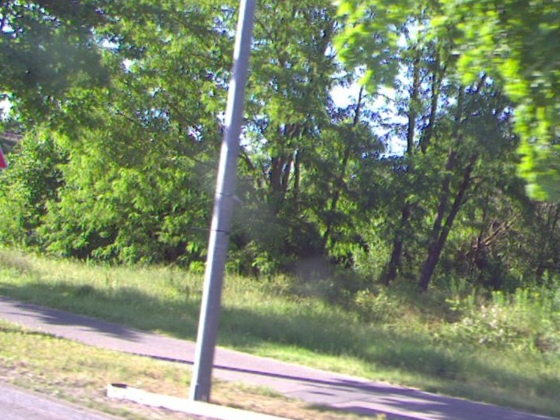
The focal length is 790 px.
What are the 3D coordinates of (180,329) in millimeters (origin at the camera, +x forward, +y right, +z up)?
(13817, -1667, -1982)

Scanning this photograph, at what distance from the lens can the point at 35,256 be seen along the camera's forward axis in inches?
1045

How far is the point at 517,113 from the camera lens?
6.48 m

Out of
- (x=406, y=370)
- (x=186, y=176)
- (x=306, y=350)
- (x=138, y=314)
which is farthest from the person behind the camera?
(x=186, y=176)

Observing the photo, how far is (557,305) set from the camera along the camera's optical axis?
15855 millimetres

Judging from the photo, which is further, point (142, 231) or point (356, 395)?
point (142, 231)

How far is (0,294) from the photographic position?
56.3 feet

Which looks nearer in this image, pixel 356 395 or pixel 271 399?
pixel 271 399

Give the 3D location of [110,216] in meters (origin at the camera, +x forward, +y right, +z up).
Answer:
(26.07, -5.20, -0.26)

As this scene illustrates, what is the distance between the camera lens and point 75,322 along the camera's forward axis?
13984mm

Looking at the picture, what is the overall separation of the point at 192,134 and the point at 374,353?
44.3 ft

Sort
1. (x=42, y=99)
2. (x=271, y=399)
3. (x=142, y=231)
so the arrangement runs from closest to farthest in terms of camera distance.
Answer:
(x=271, y=399) < (x=42, y=99) < (x=142, y=231)

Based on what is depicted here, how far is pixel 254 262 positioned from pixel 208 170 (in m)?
2.69

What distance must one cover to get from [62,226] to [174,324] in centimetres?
1465

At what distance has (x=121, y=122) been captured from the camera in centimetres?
2161

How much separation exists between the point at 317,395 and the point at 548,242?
20864 millimetres

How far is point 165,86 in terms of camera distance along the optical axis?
25.2 meters

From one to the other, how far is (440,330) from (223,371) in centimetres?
728

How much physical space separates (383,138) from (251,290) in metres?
7.47

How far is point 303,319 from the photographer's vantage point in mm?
16090

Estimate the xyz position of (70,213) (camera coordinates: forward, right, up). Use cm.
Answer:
(2483, -607, -16)

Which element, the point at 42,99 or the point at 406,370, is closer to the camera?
the point at 42,99

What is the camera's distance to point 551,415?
347 inches
